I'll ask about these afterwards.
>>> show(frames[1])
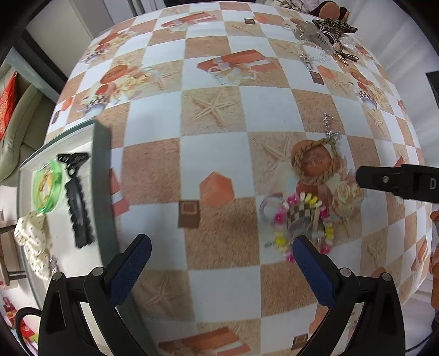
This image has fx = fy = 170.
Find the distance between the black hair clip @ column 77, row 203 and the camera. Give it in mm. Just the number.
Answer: 140
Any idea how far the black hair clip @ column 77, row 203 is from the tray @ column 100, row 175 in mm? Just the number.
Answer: 53
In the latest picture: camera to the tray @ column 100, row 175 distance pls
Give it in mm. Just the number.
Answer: 137
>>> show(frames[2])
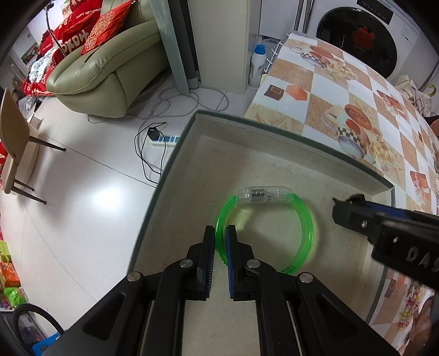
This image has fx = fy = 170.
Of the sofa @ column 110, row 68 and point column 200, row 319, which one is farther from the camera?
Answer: sofa @ column 110, row 68
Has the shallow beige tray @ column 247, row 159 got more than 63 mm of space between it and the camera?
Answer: yes
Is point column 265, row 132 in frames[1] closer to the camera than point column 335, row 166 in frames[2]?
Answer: no
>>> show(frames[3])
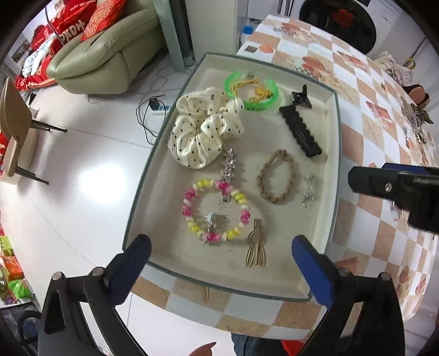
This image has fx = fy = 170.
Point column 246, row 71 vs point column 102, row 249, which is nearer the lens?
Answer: point column 246, row 71
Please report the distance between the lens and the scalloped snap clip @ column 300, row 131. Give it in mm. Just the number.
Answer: 201
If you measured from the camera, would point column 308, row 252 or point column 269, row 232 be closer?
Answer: point column 308, row 252
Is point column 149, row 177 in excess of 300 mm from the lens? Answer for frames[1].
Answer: no
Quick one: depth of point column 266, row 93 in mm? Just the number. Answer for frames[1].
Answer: 173
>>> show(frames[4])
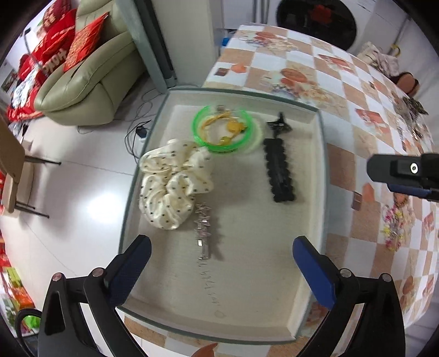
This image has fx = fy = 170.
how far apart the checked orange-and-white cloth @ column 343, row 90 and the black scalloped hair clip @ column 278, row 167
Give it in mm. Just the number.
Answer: 261
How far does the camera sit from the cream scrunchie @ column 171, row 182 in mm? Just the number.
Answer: 164
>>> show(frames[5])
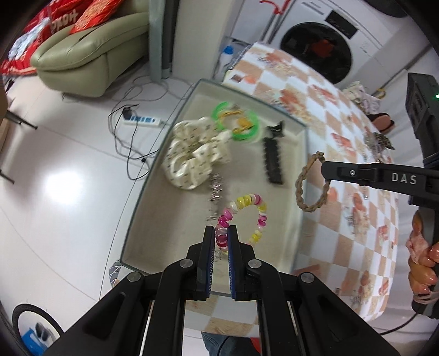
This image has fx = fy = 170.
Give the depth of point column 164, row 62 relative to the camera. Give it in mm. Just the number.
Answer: 806
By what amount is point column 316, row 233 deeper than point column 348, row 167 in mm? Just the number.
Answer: 132
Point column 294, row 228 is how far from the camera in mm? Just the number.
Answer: 231
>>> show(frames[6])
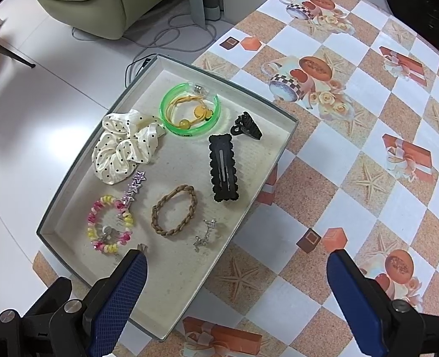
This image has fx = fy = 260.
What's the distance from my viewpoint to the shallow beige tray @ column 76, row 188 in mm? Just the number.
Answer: 315
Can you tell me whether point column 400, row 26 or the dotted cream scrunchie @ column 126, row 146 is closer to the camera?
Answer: dotted cream scrunchie @ column 126, row 146
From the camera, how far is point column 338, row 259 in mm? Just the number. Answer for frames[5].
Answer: 261
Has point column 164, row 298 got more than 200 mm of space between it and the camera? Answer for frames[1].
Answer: no
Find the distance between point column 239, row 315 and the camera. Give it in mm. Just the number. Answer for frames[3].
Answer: 163
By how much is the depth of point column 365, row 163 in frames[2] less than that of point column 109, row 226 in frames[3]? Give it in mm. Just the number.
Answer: 614
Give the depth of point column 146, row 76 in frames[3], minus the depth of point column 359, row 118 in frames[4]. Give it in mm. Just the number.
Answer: 708
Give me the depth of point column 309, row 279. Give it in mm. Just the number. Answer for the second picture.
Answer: 61
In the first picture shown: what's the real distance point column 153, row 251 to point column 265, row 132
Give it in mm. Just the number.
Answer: 164
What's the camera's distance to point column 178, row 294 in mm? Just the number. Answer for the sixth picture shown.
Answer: 277
